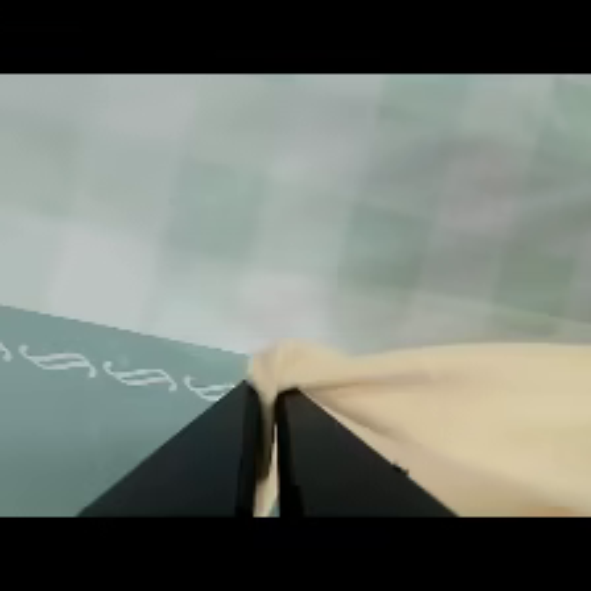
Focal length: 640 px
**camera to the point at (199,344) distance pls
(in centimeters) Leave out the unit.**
28.1

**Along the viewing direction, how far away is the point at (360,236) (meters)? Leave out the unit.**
0.291

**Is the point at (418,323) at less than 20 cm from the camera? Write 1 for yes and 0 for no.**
0

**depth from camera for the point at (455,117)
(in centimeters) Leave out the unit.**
29.3

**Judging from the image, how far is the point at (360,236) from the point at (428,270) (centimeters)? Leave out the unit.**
3.8

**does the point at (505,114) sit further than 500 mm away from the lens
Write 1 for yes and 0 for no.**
0

